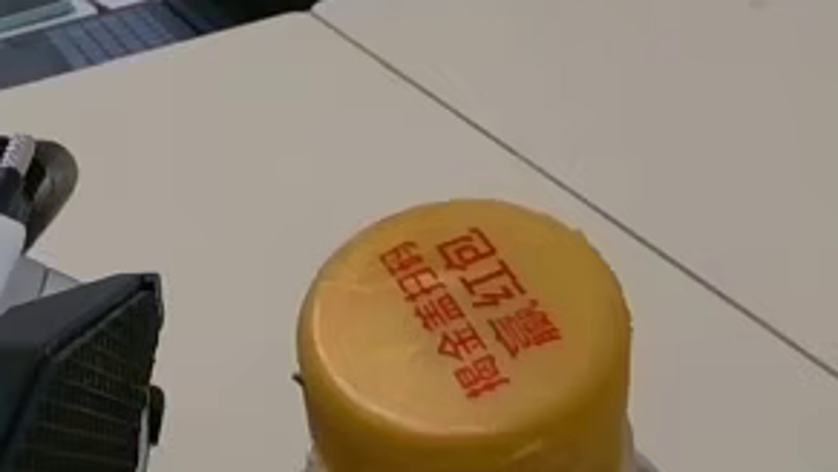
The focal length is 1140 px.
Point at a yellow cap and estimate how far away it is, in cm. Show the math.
Location: (465, 329)
Edges: (306, 395), (626, 395)
Size in pixels = 626 − 306 = 320 px
True size ≈ 2.5 cm
Depth = focal length × true size ÷ size in pixels = 1140 × 2.5 ÷ 320 = 8.9 cm
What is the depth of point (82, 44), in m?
0.976
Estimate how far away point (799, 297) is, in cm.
38.6
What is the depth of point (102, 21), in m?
0.996
